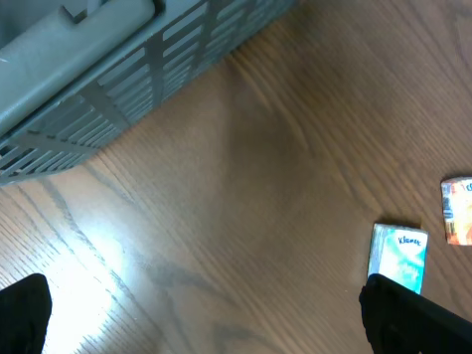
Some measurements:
Distance, please: fingertips to the snack bag located at (471, 193).
A: 87 mm B: 848 mm C: 396 mm D: 185 mm
C
